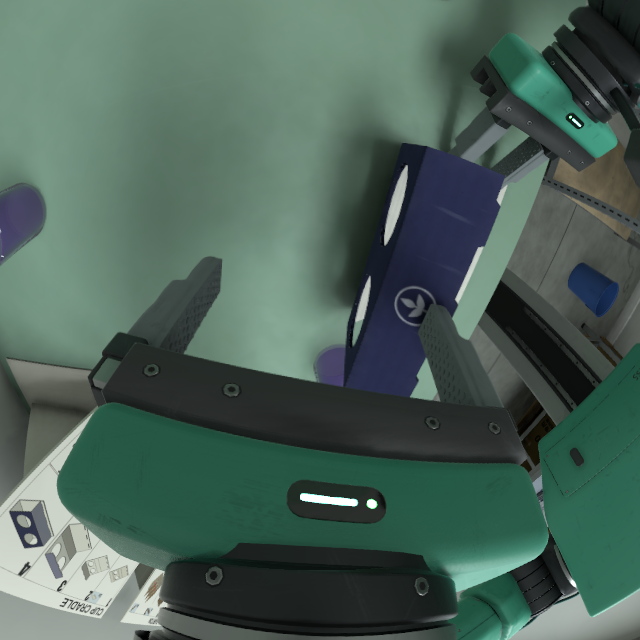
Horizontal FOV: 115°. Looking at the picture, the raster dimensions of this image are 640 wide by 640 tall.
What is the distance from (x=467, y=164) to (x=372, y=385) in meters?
0.15

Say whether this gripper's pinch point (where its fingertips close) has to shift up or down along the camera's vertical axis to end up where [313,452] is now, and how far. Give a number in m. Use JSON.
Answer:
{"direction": "down", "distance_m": 0.040}

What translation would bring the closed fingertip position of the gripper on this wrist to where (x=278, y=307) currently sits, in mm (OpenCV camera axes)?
(-43, 0, 139)

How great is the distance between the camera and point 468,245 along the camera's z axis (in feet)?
0.48

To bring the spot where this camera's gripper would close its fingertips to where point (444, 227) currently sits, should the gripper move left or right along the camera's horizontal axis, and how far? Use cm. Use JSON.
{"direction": "right", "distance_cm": 6.0}

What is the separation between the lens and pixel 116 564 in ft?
1.12

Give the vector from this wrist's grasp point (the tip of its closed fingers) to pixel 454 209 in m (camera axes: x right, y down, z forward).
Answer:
(0.063, -0.042, -0.023)

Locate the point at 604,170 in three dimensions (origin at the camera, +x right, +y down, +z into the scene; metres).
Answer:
(1.395, -0.733, 0.994)

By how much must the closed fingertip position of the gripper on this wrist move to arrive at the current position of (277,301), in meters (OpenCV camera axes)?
(-0.043, -0.005, 0.135)

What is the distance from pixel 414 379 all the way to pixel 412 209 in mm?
104

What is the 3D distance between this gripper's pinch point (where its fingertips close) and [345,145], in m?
0.14

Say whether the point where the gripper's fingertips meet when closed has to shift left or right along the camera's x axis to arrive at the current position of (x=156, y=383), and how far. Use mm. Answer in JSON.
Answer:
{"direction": "left", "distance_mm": 41}

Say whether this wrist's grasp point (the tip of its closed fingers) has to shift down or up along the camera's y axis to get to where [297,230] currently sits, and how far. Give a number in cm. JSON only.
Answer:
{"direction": "up", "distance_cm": 6.3}

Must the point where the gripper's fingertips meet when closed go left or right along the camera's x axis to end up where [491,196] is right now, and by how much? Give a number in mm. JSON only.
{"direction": "right", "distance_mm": 79}

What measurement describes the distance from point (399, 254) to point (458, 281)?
0.04 metres

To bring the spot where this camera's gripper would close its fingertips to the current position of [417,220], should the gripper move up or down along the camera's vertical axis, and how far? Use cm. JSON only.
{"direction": "up", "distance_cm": 3.9}

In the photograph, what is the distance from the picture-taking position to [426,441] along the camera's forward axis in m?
0.07

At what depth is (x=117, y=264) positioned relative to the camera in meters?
0.24

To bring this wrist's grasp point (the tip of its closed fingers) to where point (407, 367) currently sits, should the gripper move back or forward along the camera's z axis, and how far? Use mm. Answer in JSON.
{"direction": "forward", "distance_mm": 28}

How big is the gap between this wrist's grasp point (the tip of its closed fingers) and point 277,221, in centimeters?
11.9
